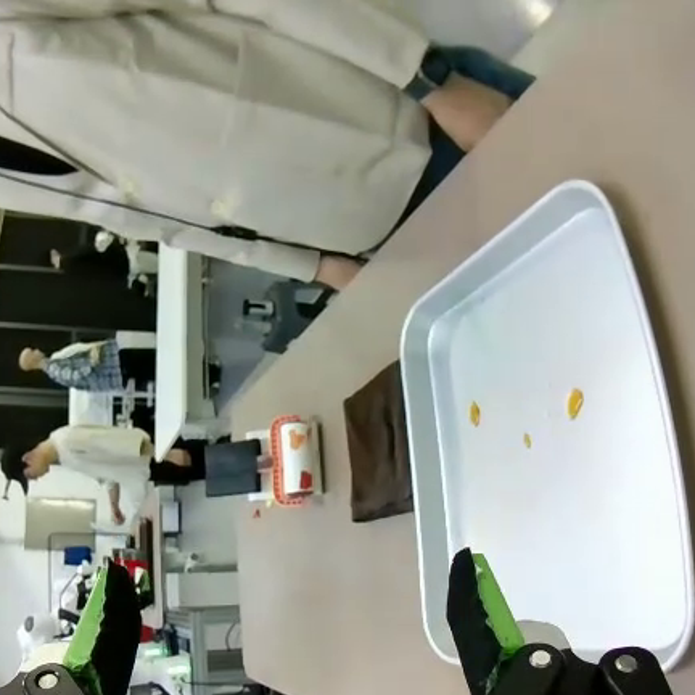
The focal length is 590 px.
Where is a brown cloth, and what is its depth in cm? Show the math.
Location: (374, 411)
Edge pixels: (372, 380), (383, 517)
Apparent size = √((383 - 372)² + (517 - 380)²) = 137 px
Actual size ≈ 16.4 cm
Distance from the camera = focal length × actual size / apparent size = 590 × 16.4 / 137 = 70.6 cm
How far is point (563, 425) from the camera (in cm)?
41.9
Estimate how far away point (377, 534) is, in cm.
69.1
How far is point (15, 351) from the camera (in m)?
5.33
